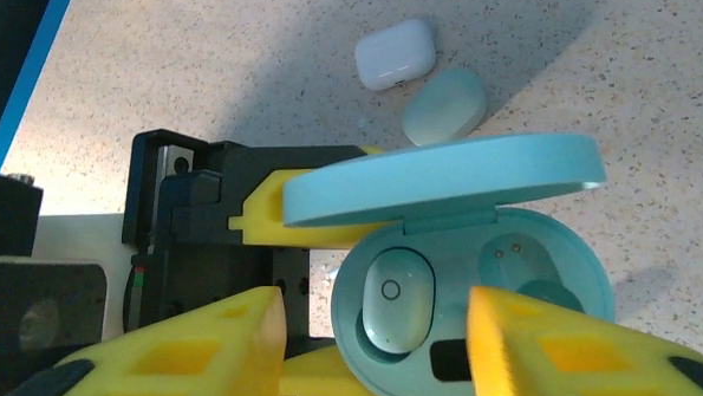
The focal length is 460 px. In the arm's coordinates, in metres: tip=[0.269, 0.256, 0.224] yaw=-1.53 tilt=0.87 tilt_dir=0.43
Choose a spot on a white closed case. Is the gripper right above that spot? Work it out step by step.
White closed case: pixel (394, 53)
Spot straight below the gripper: (390, 310)
Offset right in the picture: about -0.067 m
Offset up in the picture: about 0.167 m
Picture right, in the arm's axes = (cos(yaw), sin(yaw)) = (cos(-1.53), sin(-1.53)) = (0.041, -0.999)
Picture up, in the arm's axes = (-sin(yaw), cos(yaw)) = (0.999, 0.041)
Move = offset right * picture right + offset up * picture up = -0.067 * (0.041, -0.999) + 0.167 * (0.999, 0.041) = (0.164, 0.074) m
Target = tip + move = (0.269, 0.256) + (0.164, 0.074) = (0.433, 0.330) m
Length of the move = sqrt(0.164^2 + 0.074^2) = 0.180 m
Lined up (within 0.02 m)? 0.180 >= 0.02, so no
